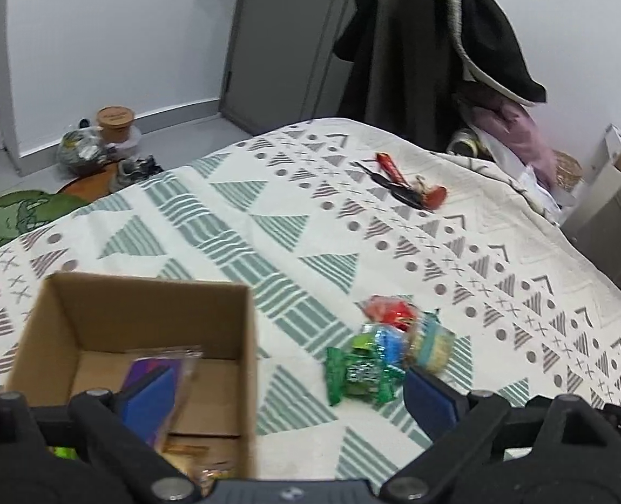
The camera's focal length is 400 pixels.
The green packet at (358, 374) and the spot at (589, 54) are 40 inches apart.
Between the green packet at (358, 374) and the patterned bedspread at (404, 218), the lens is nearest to the green packet.
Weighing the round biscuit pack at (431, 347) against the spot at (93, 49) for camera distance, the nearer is the round biscuit pack at (431, 347).
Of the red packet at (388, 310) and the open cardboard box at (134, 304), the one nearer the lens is the open cardboard box.
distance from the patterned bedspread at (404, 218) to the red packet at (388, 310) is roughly 8 inches
